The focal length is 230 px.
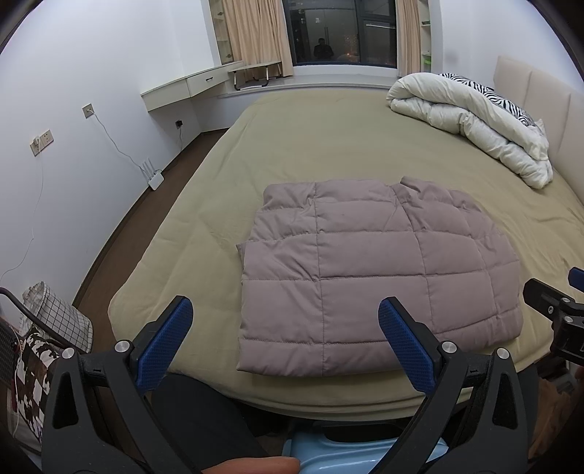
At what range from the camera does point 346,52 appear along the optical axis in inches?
86.26

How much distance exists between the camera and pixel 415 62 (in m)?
1.872

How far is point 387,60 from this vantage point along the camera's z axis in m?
2.165
